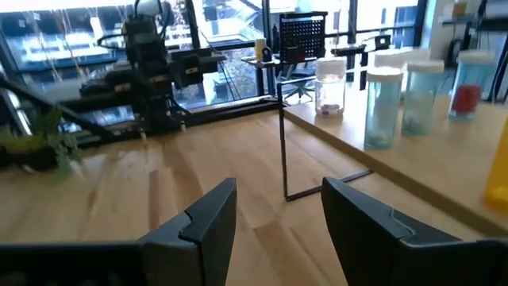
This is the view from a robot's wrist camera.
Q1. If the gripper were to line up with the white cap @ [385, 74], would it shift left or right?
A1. right

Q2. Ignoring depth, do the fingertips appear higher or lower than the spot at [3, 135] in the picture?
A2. lower

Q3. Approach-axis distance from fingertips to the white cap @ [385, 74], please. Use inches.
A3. around 3.9 in

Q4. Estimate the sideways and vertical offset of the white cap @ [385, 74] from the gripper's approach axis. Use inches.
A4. 3.2 in to the right, 1.4 in up

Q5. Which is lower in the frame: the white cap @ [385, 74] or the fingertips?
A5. the fingertips

